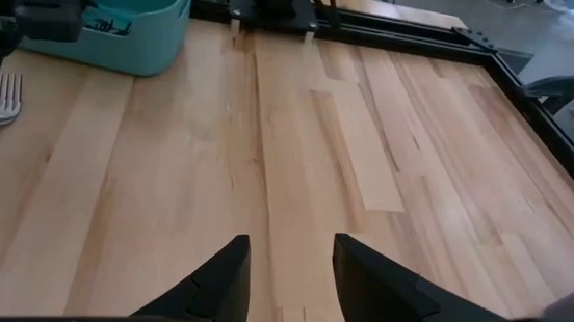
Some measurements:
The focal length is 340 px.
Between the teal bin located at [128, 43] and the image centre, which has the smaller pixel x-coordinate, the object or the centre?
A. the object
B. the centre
A
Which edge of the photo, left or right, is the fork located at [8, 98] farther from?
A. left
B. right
B
